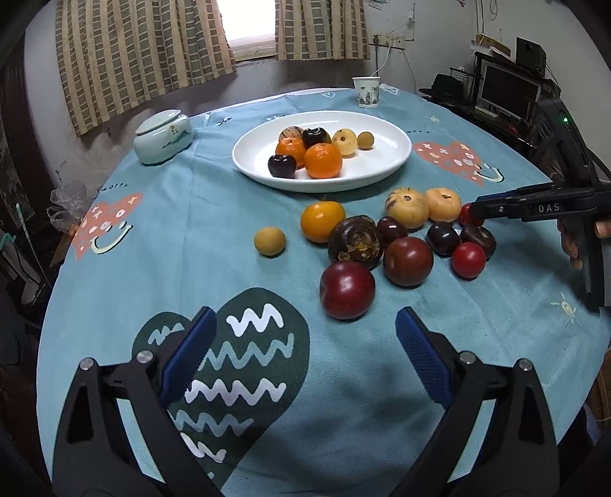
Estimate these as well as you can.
Given the teal tablecloth at [183, 237] and the spot at [246, 48], the farther one from the lens is the spot at [246, 48].
The white plate at [386, 153] lies at roughly 31.2 centimeters from the camera.
Along the camera's viewing axis, the spot at [184, 256] is 21.1 centimeters out.
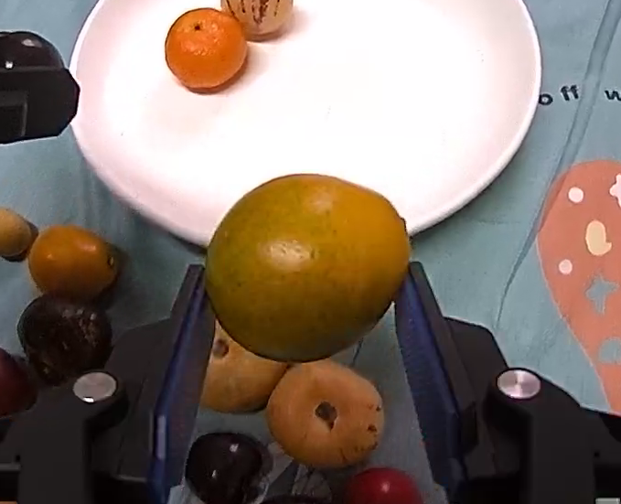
Given the large green-orange citrus at [308, 263] and the spot at [588, 173], the farther one from the lens is the spot at [588, 173].
The spot at [257, 431] lies at roughly 23.4 centimeters from the camera.
Along the camera's viewing axis, the spot at [144, 352] is 9.5 centimeters out.
